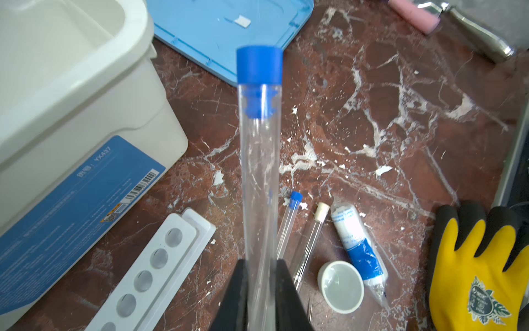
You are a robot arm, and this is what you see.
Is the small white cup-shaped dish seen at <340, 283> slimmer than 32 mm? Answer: nope
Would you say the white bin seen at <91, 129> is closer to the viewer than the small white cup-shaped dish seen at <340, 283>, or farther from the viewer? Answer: closer
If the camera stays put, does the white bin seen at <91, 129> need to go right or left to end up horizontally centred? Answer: right
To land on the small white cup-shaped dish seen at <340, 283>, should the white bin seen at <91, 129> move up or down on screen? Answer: down
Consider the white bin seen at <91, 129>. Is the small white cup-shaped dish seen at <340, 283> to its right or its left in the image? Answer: right
